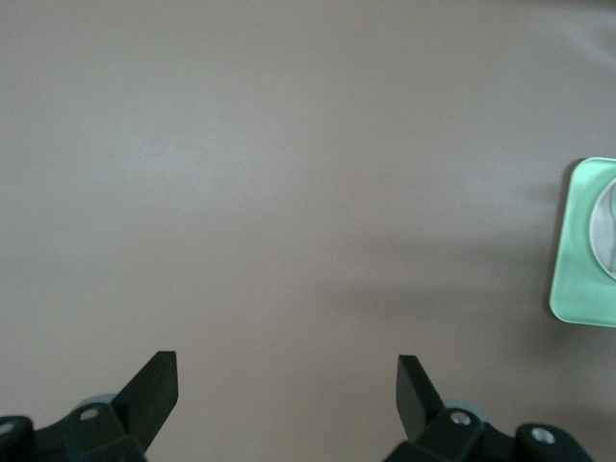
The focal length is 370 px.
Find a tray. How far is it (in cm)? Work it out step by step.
Position in the image: (587, 245)
Opposite edges: (581, 161), (581, 323)
Size in the image = 323 - 161 = 162 px
Real size ≈ 26.3 cm
Distance = focal length * real size / size in the image = 370 * 26.3 / 162 = 60.1 cm
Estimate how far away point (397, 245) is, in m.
0.598
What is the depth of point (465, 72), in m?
0.576
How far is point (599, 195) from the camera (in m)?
0.579
